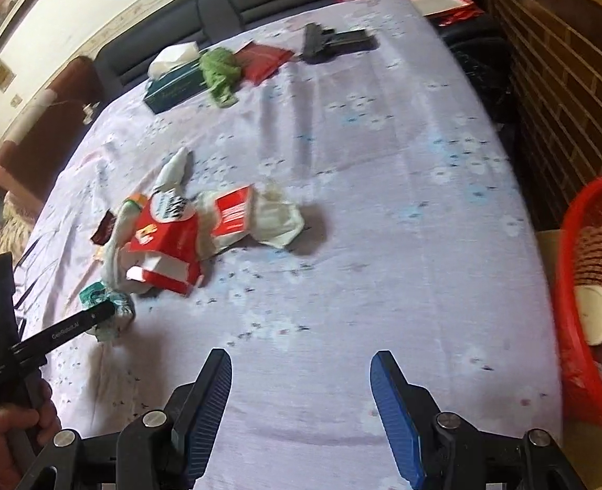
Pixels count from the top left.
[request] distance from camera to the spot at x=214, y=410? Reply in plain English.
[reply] Roughly 3.6 inches.
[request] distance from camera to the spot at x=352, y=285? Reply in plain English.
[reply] Roughly 9.4 inches.
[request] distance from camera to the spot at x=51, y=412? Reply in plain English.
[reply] Roughly 7.7 inches.
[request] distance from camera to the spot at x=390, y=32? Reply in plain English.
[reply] Roughly 16.2 inches.
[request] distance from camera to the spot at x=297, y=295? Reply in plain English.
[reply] Roughly 9.9 inches.
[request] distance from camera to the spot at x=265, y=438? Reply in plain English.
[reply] Roughly 7.9 inches.
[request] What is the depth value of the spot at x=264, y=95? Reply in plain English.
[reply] The camera is 16.6 inches from the spot at x=264, y=95.
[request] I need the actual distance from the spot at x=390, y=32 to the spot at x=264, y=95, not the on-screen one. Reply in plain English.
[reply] Somewhere around 8.9 inches.
